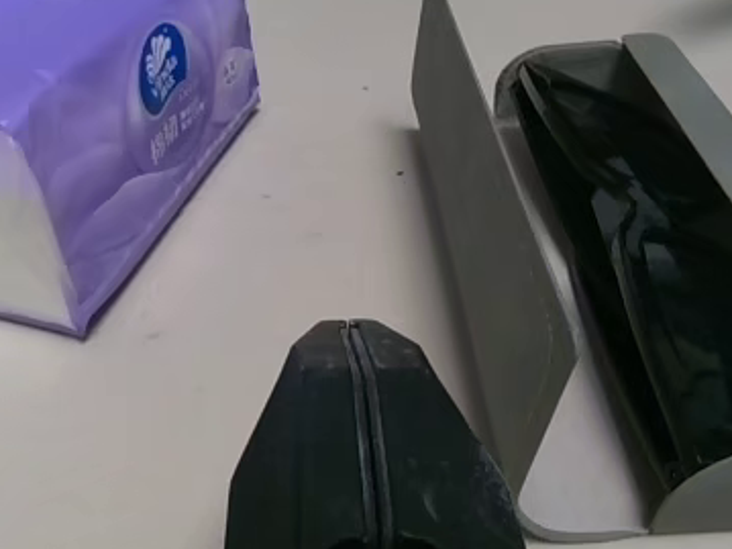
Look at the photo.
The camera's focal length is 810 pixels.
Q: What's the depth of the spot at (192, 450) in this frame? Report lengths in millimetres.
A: 175 mm
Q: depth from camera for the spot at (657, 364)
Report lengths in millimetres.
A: 158 mm
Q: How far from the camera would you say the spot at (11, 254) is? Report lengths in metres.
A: 0.188 m
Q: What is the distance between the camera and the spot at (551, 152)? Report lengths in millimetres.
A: 217 mm
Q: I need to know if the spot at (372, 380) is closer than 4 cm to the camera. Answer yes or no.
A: no
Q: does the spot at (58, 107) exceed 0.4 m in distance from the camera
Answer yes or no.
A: no
